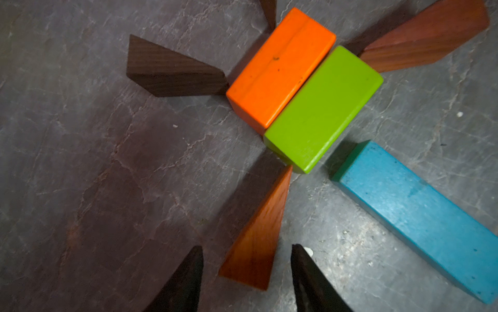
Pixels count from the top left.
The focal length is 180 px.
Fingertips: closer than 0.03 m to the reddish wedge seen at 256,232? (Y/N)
Y

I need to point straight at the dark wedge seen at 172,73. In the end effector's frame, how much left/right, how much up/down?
left: 0.043 m, up: 0.082 m

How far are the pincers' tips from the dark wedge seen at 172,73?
0.105 m

